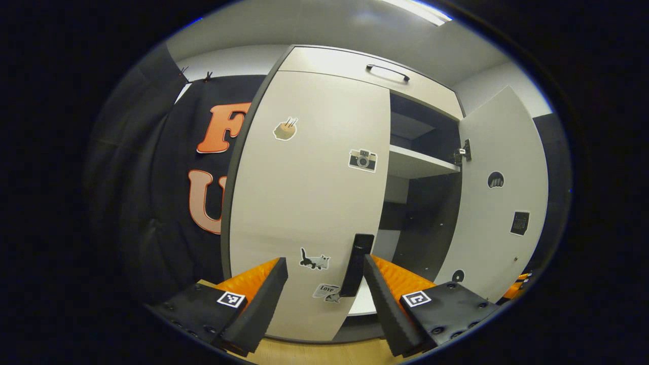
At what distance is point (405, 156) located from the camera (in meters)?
0.322

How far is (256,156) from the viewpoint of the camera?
248 millimetres

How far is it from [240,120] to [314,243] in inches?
27.72

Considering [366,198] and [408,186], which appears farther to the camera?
[408,186]

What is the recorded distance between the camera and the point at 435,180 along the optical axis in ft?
1.387

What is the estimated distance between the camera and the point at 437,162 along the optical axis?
322 millimetres

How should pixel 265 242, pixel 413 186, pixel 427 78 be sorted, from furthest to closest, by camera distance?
pixel 413 186 → pixel 427 78 → pixel 265 242

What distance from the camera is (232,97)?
64.9 centimetres

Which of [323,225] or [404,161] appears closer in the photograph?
[323,225]

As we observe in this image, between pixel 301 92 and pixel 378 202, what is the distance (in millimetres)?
275

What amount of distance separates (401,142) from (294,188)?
0.515m

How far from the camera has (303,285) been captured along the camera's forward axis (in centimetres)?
23.6

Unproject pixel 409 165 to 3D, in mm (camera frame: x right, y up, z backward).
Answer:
(229, 59, -387)

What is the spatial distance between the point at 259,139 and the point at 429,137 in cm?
54.5

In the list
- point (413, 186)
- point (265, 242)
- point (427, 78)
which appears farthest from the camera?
point (413, 186)

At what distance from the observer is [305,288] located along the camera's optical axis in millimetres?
236

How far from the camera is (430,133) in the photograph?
46.1cm

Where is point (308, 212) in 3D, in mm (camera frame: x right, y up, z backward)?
(-24, -48, -248)

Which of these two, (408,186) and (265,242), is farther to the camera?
(408,186)

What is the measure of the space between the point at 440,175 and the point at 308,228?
42.7 cm

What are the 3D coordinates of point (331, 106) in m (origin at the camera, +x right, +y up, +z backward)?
(0.014, 0.167, -0.270)

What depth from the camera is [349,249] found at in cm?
24.8

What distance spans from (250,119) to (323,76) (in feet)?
0.624
